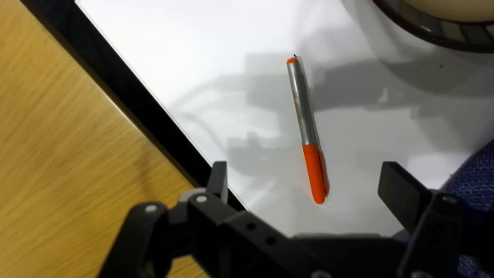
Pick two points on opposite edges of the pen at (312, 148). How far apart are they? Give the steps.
Real span ≈ 14.1 cm
Edges: (293, 56), (323, 202)
Apparent span = √((323 - 293)² + (202 - 56)²) = 149 px
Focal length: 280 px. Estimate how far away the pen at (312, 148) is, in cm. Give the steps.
Depth = focal length · real span / apparent span = 280 · 14.1 / 149 = 26.5 cm
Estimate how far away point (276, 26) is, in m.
0.227
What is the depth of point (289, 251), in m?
0.079
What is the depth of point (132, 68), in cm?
25.1
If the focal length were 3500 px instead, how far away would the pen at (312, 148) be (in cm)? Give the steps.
Depth = focal length · real span / apparent span = 3500 · 14.1 / 149 = 331.2 cm
